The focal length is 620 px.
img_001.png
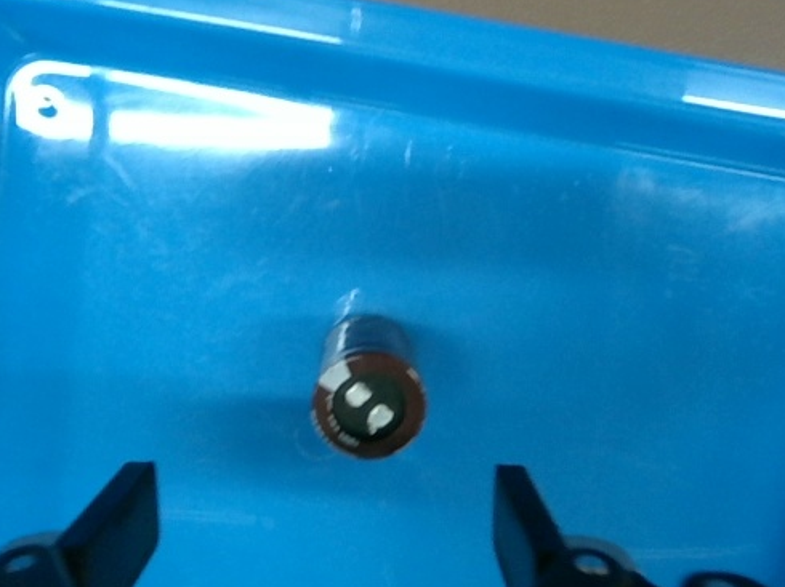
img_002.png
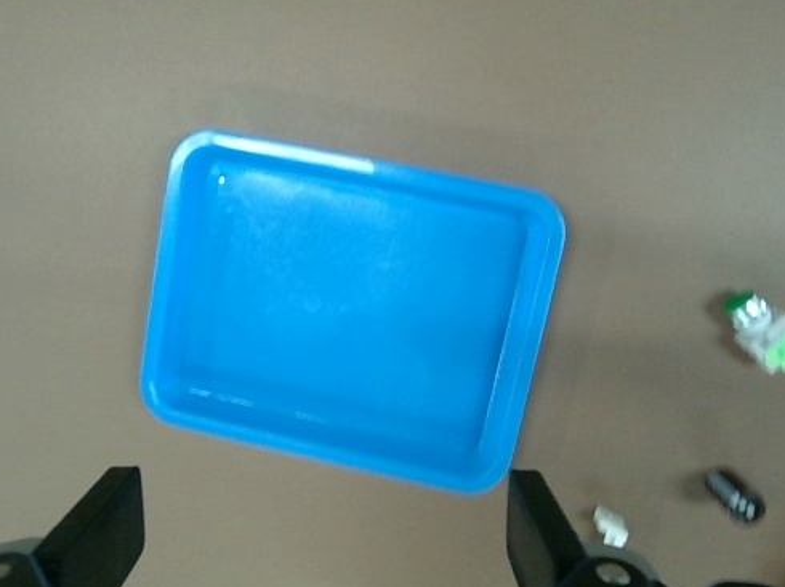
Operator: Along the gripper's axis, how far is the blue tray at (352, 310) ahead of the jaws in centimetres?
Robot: 38.8
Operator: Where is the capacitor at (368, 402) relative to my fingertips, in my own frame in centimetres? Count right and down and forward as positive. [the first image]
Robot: (1.2, -2.8, 0.1)
